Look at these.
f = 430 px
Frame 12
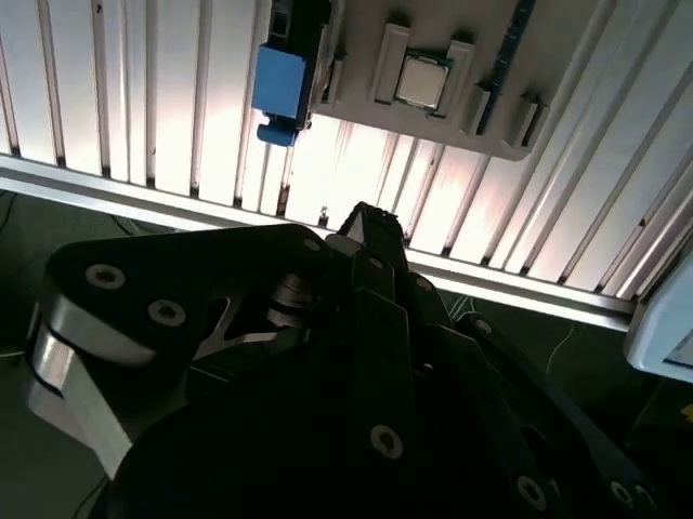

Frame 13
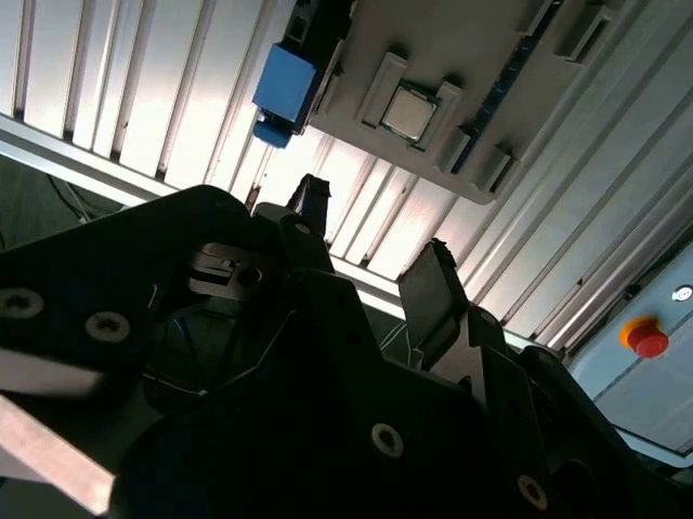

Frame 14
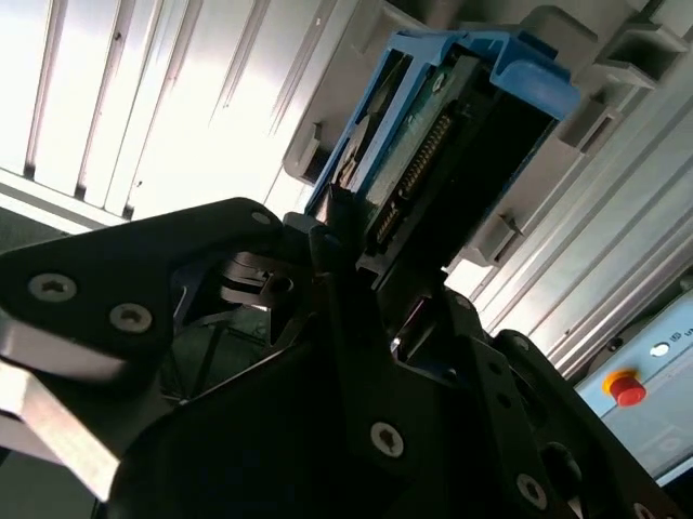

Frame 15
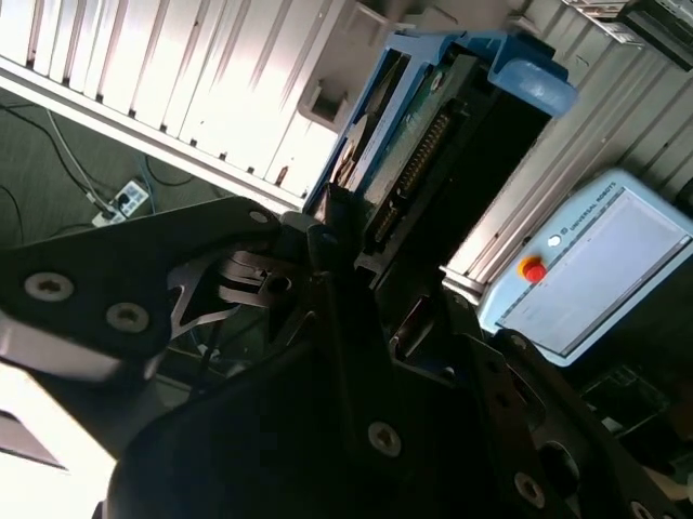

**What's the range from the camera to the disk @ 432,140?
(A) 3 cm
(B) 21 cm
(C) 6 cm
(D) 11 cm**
D

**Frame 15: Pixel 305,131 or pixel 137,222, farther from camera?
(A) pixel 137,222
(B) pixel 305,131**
B

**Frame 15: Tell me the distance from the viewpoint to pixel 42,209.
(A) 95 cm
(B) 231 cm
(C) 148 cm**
C

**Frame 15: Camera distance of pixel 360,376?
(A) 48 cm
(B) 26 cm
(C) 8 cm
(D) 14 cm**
C

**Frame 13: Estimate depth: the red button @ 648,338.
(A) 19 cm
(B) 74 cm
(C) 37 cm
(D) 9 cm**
C

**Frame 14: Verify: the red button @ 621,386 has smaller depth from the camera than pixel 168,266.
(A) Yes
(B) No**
B

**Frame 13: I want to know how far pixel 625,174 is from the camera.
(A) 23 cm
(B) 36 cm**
B

